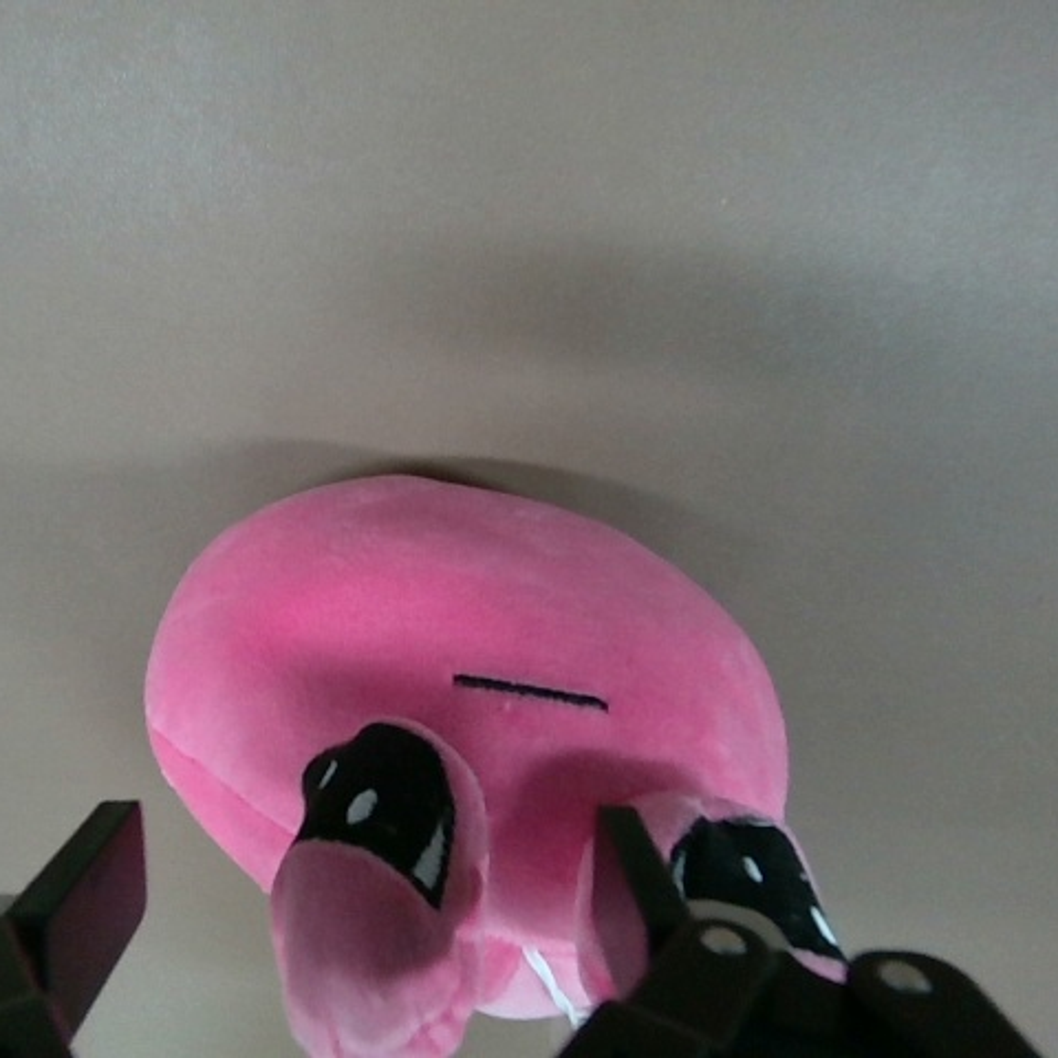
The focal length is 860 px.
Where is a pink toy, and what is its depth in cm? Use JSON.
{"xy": [411, 673], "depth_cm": 19.4}
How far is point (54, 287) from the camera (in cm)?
28.0
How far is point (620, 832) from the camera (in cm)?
13.9
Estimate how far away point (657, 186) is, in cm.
27.1
